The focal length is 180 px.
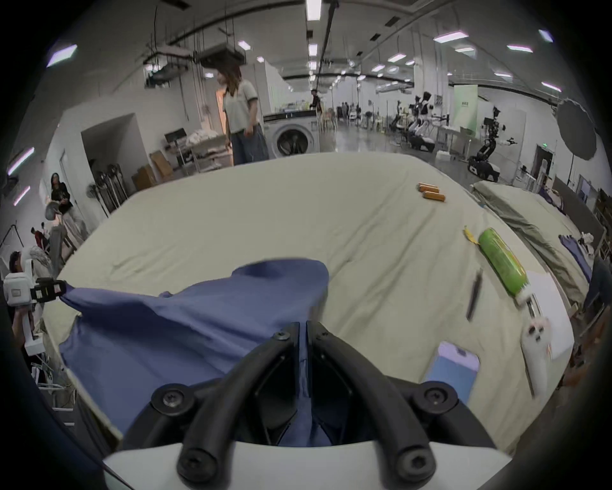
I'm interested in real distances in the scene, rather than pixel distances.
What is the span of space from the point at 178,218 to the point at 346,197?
0.54m

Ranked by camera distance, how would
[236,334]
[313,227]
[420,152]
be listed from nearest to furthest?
[236,334] < [313,227] < [420,152]

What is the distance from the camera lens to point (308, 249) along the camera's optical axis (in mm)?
330

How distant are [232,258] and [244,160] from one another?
1.65 m

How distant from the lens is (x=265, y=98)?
194.56 inches

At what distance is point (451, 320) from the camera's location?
0.19 metres

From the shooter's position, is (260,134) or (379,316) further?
(260,134)

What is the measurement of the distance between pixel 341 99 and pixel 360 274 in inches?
326.68

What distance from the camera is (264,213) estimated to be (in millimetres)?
448

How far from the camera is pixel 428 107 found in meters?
2.77

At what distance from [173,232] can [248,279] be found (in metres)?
0.42

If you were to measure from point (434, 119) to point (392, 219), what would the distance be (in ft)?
16.13

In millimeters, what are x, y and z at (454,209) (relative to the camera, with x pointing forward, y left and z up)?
(398, -422, 103)

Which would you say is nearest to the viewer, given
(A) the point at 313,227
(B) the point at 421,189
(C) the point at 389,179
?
(A) the point at 313,227

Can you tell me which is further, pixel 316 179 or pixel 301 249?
pixel 316 179

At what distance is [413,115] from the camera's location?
12.820 feet

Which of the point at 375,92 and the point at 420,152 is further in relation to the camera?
the point at 375,92

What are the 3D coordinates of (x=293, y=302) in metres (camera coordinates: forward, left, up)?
(0.162, 0.012, -0.052)

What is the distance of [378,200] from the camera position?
447 millimetres

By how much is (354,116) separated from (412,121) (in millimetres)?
3056

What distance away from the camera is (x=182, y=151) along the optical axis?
4.56 meters

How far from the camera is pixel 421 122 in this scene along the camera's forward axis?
3.23 m

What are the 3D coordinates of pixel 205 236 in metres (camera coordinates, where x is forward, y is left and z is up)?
(0.400, 0.248, 0.021)
